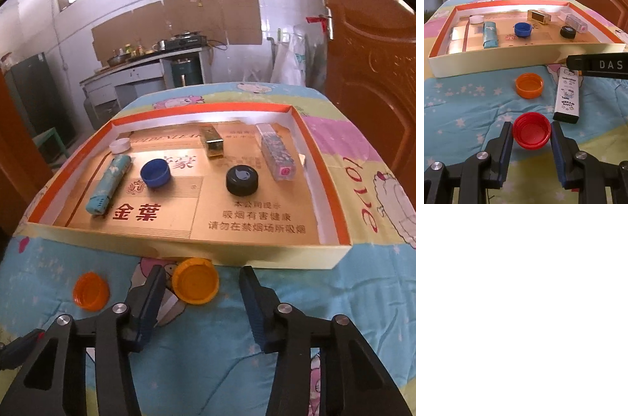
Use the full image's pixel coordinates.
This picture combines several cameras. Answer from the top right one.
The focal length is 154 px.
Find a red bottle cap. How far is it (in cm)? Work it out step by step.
Location: (532, 134)
Edges: (531, 111), (531, 150)
Size in pixels = 150 - 111 = 39 px
Physical size: about 3.0 cm
Distance = focal length * physical size / size in pixels = 154 * 3.0 / 39 = 11.8 cm
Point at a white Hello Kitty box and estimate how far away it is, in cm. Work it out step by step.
Location: (568, 97)
Edges: (556, 93), (579, 96)
Size in pixels = sqrt((579 - 556)^2 + (96 - 93)^2) = 23 px
Physical size: about 2.5 cm
Distance = focal length * physical size / size in pixels = 154 * 2.5 / 23 = 16.7 cm
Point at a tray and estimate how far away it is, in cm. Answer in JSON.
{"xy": [494, 64], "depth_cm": 18.6}
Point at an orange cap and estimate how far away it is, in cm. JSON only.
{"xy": [529, 85], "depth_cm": 17.3}
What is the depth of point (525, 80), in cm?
17.4
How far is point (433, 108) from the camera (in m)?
0.141
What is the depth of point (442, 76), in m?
0.173
